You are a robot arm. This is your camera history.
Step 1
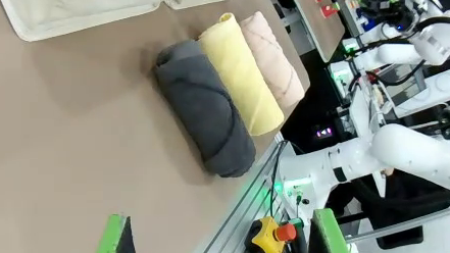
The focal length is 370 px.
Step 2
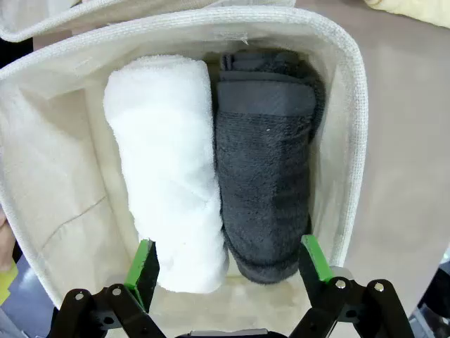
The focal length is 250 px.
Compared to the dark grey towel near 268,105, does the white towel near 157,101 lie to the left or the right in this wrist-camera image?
left

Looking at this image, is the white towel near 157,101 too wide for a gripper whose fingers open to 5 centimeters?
Yes

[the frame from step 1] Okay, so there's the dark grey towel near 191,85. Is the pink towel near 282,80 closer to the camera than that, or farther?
farther

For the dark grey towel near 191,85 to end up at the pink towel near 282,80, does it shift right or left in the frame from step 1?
right

